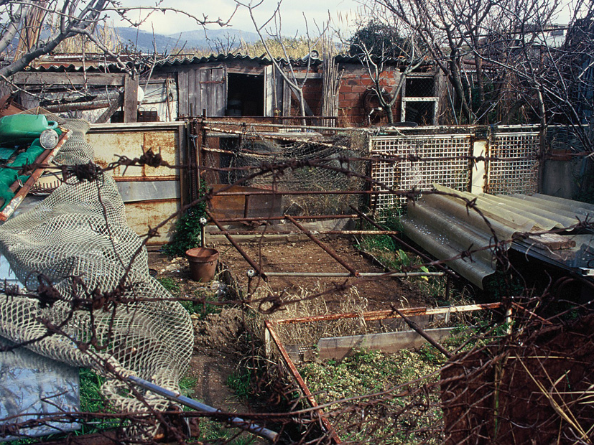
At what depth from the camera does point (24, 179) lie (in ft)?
16.3

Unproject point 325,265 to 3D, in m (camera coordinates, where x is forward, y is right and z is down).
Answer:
(6.92, 0.38, 0.59)

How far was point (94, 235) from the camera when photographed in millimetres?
3165

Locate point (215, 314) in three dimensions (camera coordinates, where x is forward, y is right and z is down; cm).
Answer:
(526, -83, 94)

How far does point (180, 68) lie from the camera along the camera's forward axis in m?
12.7

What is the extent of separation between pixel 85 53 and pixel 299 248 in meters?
8.42

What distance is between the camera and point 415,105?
14.0 meters

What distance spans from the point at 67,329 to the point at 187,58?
11.1 m

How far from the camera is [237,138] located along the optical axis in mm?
8553

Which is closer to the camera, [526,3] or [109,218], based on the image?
[109,218]

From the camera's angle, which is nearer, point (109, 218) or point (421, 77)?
point (109, 218)

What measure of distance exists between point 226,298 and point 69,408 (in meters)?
3.59

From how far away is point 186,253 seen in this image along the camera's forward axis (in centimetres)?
670

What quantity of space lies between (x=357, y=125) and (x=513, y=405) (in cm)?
1170

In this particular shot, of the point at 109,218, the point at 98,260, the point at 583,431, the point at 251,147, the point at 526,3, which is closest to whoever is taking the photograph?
the point at 583,431

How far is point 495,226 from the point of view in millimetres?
5686

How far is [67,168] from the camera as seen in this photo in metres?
2.06

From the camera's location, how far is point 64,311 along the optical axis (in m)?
2.36

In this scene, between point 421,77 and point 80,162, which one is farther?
point 421,77

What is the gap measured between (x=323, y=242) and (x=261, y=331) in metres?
3.54

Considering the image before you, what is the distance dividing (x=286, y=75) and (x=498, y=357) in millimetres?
11641

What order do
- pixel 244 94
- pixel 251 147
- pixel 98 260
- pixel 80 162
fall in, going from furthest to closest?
1. pixel 244 94
2. pixel 251 147
3. pixel 80 162
4. pixel 98 260

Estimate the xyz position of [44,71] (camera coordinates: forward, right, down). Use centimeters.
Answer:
(1081, -527, -316)
